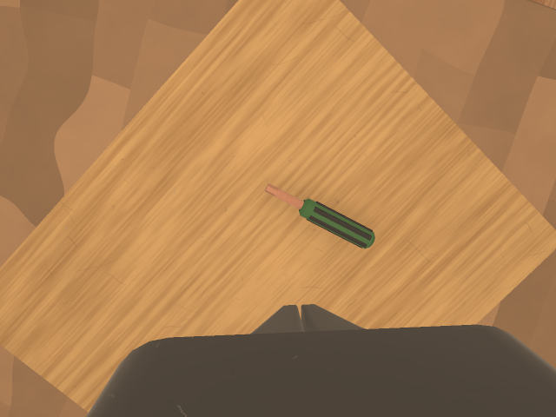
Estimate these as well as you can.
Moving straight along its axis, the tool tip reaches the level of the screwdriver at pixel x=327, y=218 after 25.6 centimetres.
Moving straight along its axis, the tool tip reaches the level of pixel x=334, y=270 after 27.6 centimetres.
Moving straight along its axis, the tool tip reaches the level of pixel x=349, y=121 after 27.4 centimetres.
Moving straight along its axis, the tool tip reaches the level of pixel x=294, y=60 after 27.3 centimetres.
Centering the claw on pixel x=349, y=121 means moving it 6.8 centimetres right and 7.1 centimetres up.
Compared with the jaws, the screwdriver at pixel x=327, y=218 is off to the right.
